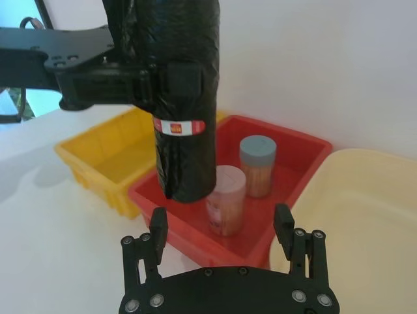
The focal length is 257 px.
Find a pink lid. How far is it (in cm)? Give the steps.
Location: (229, 179)
Edge pixels: (226, 201), (228, 165)
Apparent size = √((228 - 226)² + (201 - 165)²) = 36 px
Real size ≈ 4.5 cm
Distance from the camera = focal length × real size / apparent size = 257 × 4.5 / 36 = 32.1 cm
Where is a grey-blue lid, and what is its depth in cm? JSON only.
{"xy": [259, 164], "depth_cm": 34.6}
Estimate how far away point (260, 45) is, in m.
0.397
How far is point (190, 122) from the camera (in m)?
0.167
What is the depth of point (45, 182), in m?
0.438
